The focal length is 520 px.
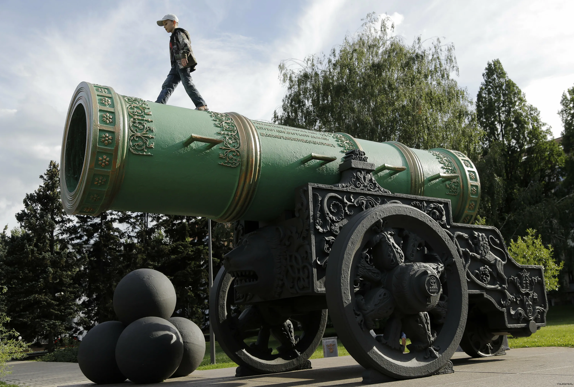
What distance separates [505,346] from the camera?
27.6 ft

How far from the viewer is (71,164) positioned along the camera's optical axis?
512 centimetres

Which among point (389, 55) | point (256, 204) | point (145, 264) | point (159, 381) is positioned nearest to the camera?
point (256, 204)

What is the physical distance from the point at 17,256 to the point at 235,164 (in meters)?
25.6

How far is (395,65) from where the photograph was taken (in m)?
19.8

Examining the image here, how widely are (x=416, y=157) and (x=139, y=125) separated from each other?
11.0 ft

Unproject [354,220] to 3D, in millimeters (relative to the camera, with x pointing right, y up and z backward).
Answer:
(609, -243, -4656)

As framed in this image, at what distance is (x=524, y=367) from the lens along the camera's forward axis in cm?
512

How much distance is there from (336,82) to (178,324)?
14.5 meters

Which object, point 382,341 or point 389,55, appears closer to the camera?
point 382,341

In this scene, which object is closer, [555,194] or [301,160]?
[301,160]

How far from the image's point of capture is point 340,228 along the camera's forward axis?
5.05 meters

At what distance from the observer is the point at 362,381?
4.57 metres

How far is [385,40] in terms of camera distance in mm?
20797

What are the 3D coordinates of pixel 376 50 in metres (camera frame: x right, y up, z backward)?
(3.56, 5.66, -20.50)

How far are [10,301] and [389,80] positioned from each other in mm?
20767

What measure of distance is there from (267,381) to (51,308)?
2354 centimetres

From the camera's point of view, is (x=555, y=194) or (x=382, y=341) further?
(x=555, y=194)

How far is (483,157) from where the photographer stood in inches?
899

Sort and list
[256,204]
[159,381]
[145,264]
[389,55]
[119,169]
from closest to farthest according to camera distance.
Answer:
[119,169]
[256,204]
[159,381]
[389,55]
[145,264]

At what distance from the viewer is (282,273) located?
518cm

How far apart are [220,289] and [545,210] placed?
22.6 meters

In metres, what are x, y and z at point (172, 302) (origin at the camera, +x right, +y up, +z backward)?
(-1.80, -1.71, -8.14)
